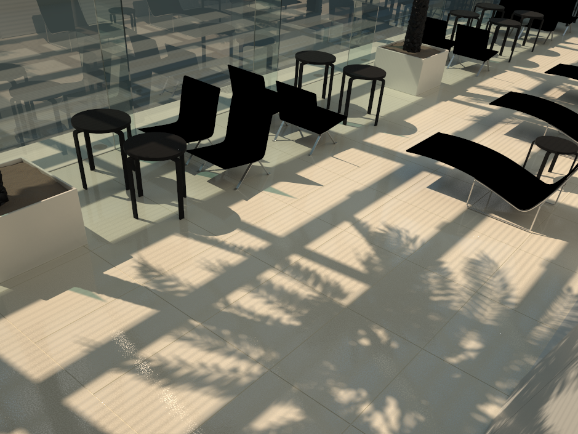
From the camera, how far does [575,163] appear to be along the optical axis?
27.7ft

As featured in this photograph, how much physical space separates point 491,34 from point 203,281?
13014 millimetres

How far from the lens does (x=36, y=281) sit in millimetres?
5078

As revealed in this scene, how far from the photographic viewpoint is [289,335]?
4.68 m

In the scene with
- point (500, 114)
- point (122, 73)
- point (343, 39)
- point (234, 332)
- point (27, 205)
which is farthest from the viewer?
point (343, 39)

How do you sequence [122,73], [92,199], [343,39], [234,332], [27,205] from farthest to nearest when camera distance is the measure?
1. [343,39]
2. [122,73]
3. [92,199]
4. [27,205]
5. [234,332]

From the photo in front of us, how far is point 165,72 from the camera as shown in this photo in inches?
314

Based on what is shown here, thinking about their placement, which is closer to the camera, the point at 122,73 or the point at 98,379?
the point at 98,379

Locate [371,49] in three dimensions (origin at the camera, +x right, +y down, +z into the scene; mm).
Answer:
(1587, -3172, 11120)

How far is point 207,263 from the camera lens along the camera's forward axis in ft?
18.2

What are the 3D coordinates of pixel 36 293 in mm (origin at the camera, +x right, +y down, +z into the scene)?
(-2366, 706, 4928)

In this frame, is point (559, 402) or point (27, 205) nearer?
point (559, 402)

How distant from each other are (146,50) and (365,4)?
4.99 metres

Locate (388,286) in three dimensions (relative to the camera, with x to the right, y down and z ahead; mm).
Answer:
(1004, 703, 5418)

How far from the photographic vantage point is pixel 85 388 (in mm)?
3985

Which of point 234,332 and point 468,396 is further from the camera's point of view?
point 234,332

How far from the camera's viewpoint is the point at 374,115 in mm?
9589

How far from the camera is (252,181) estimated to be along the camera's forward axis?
7.19 meters

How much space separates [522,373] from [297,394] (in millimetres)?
1977

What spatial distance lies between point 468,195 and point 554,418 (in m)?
5.29

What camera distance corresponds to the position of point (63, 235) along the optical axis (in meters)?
5.40

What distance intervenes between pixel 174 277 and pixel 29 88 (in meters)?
3.02

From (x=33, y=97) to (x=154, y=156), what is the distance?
1.89m
